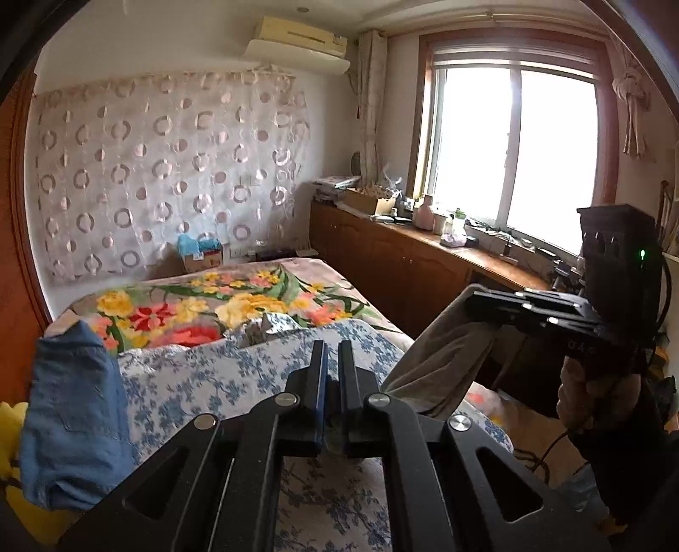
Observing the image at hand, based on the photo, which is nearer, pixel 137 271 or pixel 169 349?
pixel 169 349

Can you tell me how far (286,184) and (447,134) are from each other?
1321 mm

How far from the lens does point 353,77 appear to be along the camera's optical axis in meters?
1.748

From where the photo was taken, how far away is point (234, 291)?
1151 mm

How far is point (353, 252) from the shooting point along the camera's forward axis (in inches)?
75.08

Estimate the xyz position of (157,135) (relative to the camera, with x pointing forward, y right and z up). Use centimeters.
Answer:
(125.1, -117.2, 100.3)

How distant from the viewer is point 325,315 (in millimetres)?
1064

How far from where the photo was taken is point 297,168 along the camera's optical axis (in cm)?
196.6

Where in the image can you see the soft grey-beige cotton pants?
[441, 365]

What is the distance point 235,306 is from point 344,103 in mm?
1963

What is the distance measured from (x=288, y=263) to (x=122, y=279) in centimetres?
129.9

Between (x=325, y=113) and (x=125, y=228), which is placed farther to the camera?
(x=325, y=113)

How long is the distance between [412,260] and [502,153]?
97.1 cm

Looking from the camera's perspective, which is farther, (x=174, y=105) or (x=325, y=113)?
(x=325, y=113)

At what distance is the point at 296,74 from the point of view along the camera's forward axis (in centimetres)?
157.3

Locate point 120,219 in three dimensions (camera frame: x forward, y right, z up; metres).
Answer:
(1.327, -1.460, 0.455)

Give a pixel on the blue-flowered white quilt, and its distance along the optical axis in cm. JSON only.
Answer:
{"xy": [238, 374], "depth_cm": 41.7}

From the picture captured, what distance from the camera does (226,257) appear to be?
1929 millimetres

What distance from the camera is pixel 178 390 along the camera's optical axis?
356 mm
